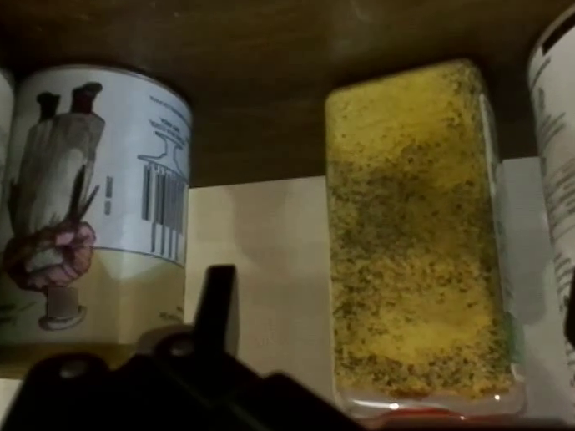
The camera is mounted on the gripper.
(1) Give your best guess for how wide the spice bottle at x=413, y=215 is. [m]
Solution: 0.054 m
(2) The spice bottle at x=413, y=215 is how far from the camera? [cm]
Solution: 19.6 cm
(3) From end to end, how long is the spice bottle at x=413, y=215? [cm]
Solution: 11.2 cm
